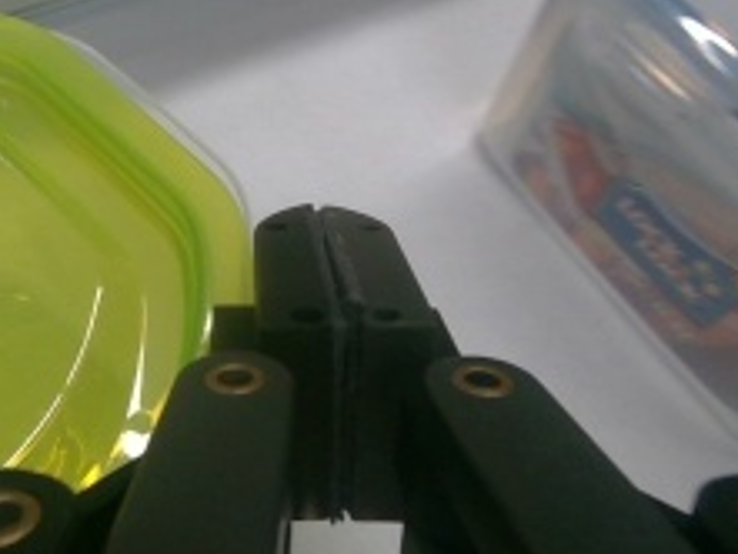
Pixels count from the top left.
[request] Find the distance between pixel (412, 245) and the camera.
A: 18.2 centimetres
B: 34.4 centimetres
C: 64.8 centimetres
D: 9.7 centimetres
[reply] A
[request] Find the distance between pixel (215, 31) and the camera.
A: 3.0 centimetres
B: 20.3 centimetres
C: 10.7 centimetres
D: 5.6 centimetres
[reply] B
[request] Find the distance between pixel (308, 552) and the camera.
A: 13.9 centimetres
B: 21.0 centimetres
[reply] A
